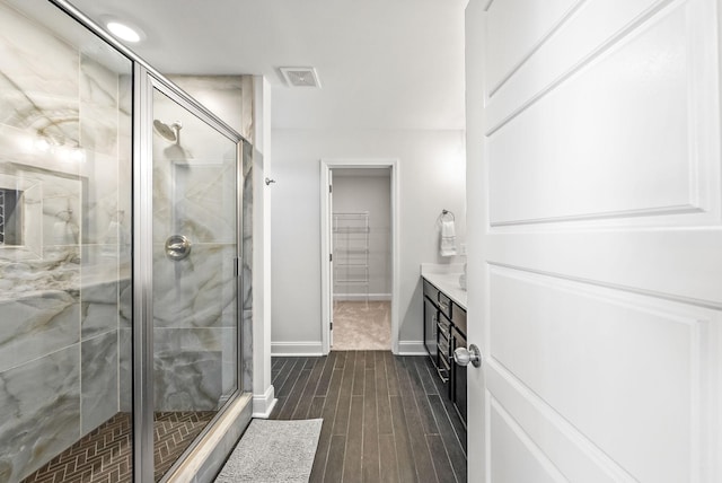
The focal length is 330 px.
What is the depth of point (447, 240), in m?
3.490
